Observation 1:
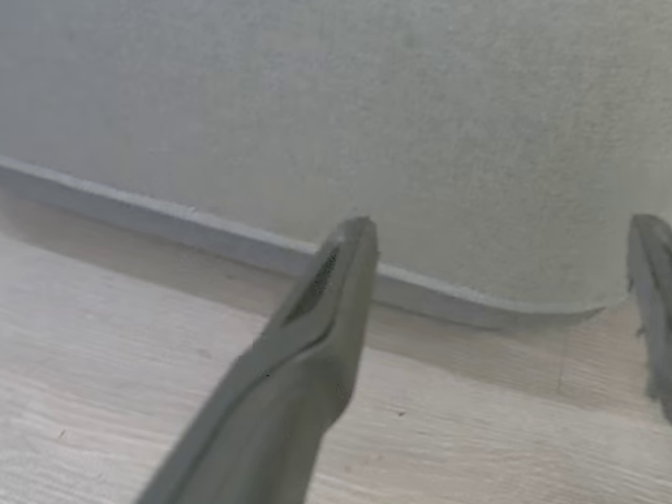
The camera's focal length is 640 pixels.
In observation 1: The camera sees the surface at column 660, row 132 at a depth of 0.26 metres.
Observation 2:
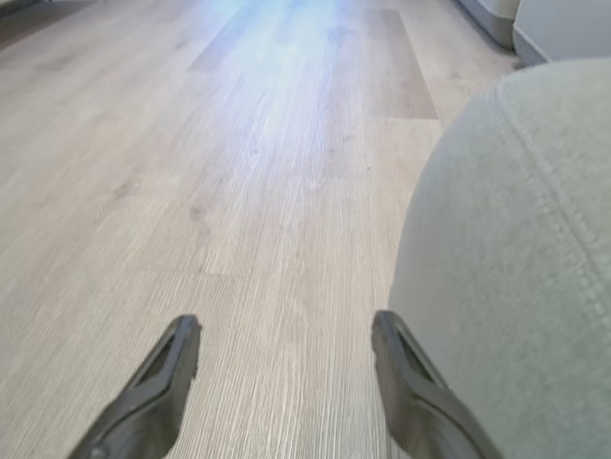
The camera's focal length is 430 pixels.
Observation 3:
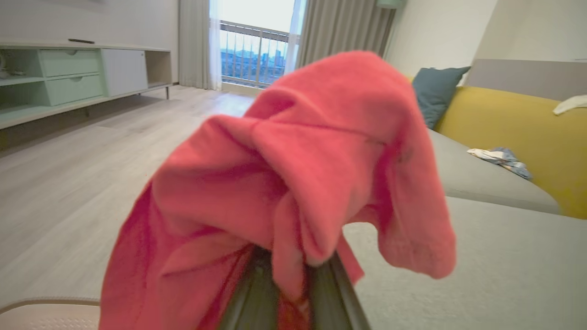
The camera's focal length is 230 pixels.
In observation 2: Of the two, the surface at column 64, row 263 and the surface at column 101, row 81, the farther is the surface at column 101, row 81.
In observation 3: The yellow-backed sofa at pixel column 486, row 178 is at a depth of 0.75 metres.
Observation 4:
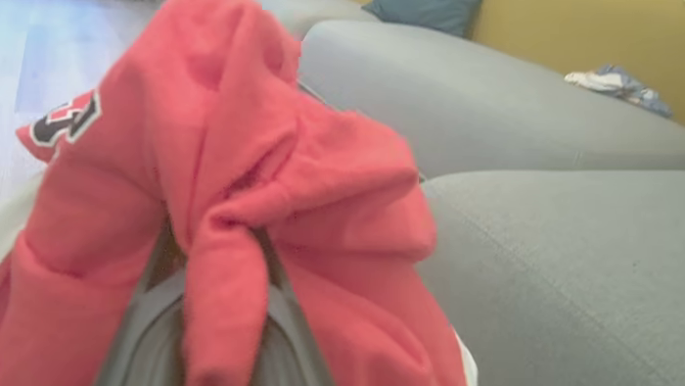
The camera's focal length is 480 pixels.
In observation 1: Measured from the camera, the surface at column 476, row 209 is 0.32 metres away.
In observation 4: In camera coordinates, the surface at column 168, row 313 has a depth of 0.08 metres.
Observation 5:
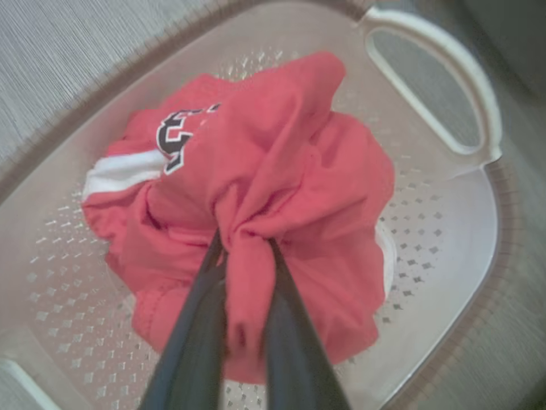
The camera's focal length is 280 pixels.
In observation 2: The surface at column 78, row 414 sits 0.46 metres from the camera.
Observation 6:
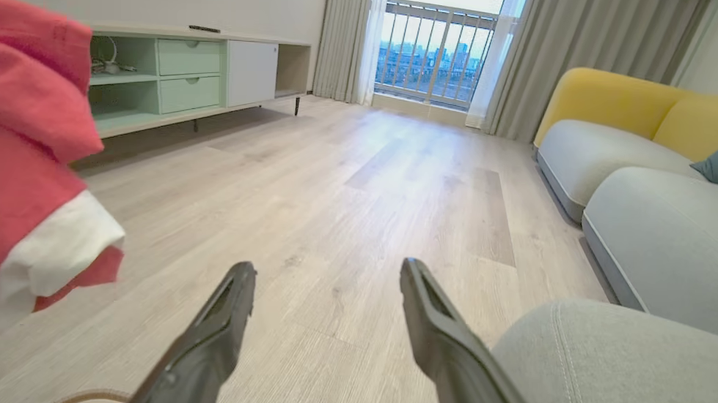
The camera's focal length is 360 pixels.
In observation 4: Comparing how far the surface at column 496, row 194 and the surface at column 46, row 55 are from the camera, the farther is the surface at column 46, row 55.
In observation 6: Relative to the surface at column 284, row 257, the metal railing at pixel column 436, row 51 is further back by 2.70 metres.
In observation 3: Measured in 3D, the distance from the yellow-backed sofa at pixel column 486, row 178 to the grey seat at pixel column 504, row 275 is 0.57 metres.
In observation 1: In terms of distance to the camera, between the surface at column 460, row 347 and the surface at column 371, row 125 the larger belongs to the surface at column 460, row 347.
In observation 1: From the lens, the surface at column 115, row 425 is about 0.48 metres away.
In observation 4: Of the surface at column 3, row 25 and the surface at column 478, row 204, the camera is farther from the surface at column 3, row 25.
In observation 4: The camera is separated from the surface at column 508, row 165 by 1.08 metres.
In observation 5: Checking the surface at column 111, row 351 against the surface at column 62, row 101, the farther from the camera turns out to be the surface at column 62, row 101.
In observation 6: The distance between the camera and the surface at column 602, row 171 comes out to 1.60 metres.
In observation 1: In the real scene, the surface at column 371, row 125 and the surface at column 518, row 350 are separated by 0.25 metres, point to point.
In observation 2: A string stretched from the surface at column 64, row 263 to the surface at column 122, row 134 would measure 0.46 metres.
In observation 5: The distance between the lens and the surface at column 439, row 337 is 0.18 metres.
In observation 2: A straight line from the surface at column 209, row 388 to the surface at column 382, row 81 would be 1.07 metres long.
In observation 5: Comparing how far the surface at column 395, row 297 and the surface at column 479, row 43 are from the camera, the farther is the surface at column 479, row 43.
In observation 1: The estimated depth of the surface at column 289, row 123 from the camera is 0.32 metres.
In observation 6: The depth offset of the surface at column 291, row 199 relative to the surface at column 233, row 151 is -0.38 metres.
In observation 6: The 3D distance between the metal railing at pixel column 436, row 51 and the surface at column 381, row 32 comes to 0.57 metres.
